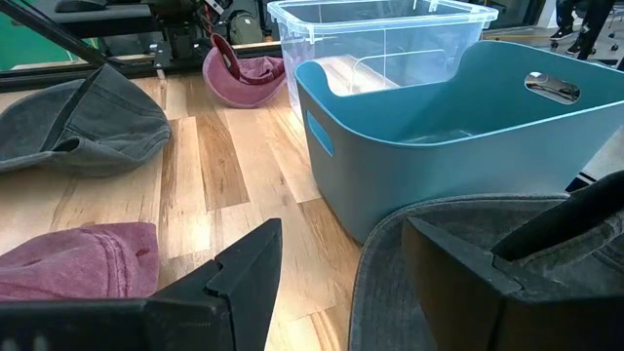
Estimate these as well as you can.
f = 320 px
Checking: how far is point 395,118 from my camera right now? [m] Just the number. 0.389
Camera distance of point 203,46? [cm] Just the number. 65.1
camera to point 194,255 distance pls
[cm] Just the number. 27.0
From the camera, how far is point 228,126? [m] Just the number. 0.461
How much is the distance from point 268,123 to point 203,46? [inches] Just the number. 12.2
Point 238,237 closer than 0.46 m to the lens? Yes
